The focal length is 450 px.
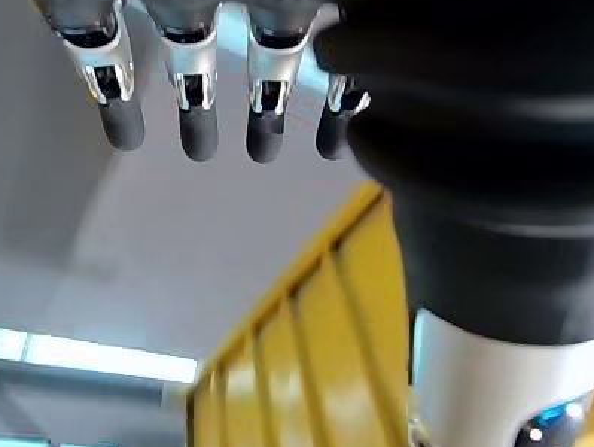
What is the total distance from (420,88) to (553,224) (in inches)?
0.89

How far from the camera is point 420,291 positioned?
0.247 ft

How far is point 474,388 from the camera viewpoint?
0.235ft

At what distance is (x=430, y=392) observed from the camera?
77mm

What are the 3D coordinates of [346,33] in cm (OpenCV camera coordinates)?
(0.6, -2.5, 6.3)

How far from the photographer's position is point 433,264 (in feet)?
0.23

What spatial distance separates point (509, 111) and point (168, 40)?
125 millimetres

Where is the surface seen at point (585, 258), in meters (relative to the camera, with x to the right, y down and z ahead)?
(0.034, 0.004, 0.058)

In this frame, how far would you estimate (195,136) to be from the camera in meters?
0.19

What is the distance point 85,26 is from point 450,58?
0.09 metres

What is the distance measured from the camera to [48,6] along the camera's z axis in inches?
3.90

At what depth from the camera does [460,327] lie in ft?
0.24

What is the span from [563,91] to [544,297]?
1.04 inches

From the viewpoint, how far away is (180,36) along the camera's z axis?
0.474 ft

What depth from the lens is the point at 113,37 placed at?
128mm

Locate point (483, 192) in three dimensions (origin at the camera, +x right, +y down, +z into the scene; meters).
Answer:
(0.023, -0.004, 0.059)

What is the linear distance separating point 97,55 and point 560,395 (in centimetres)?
13.8
